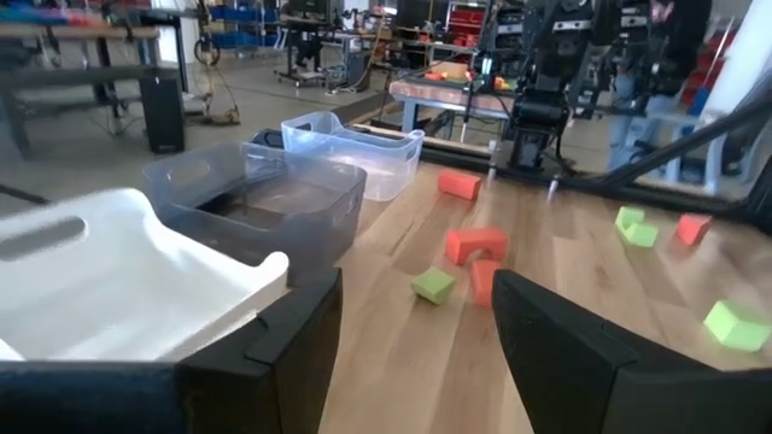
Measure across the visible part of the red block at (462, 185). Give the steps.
Physical size ≈ 6.4 cm
Opposite edges: (438, 179), (478, 189)
Apparent size = √((478 - 438)² + (189 - 179)²) = 41 px
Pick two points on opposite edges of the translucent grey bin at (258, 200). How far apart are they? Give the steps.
Physical size ≈ 21.6 cm
Opposite edges: (146, 188), (355, 232)
Apparent size = √((355 - 146)² + (232 - 188)²) = 214 px
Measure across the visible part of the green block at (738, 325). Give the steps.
Physical size ≈ 3.9 cm
Opposite edges: (729, 346), (746, 308)
Apparent size = √((746 - 729)² + (346 - 308)²) = 42 px
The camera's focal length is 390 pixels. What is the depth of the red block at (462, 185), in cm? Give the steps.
Depth = focal length · physical size / apparent size = 390 · 6.4 / 41 = 60.9 cm
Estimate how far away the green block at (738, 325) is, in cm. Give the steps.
Depth = focal length · physical size / apparent size = 390 · 3.9 / 42 = 36.2 cm
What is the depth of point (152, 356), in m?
0.278
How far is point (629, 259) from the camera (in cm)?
48.2
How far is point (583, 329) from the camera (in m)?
0.071
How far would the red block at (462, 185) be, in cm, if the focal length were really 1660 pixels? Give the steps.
Depth = focal length · physical size / apparent size = 1660 · 6.4 / 41 = 259.1 cm
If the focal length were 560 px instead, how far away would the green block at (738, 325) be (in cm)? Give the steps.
Depth = focal length · physical size / apparent size = 560 · 3.9 / 42 = 52.0 cm
